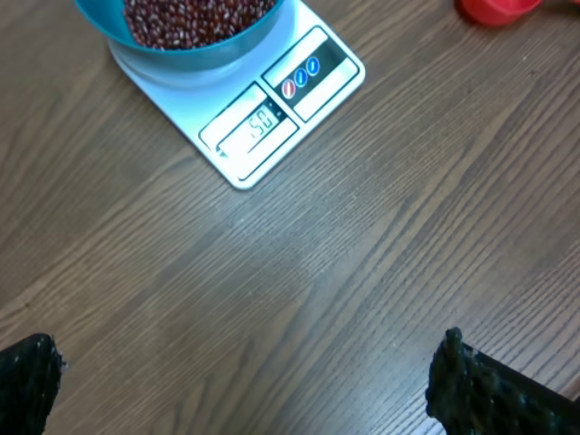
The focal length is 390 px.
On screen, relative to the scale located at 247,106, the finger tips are lower.
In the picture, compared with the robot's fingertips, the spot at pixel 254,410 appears lower.
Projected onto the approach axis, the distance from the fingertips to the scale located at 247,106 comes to 26.7 cm.
